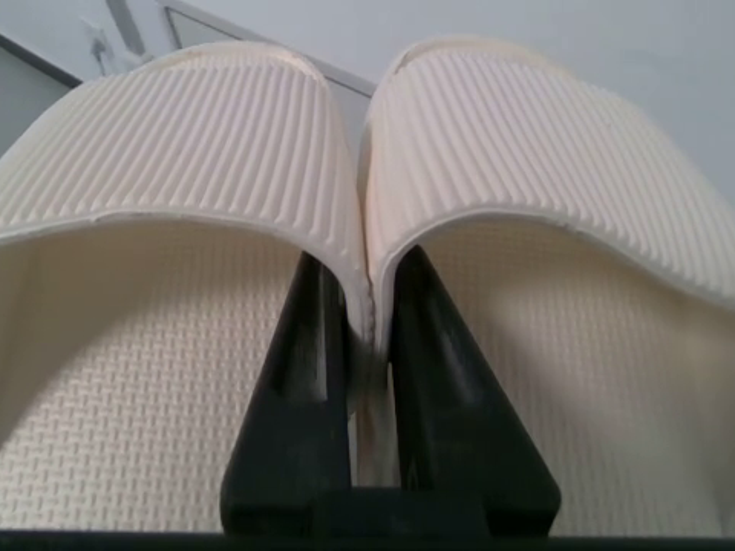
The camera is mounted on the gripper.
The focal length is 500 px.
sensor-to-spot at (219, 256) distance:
14.4 centimeters
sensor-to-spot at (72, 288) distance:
13.3 centimeters
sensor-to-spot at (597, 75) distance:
33.3 centimeters
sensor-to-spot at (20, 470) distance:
11.2 centimeters
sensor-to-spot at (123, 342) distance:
13.1 centimeters
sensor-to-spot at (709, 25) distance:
35.5 centimeters
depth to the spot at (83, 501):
10.6 centimeters
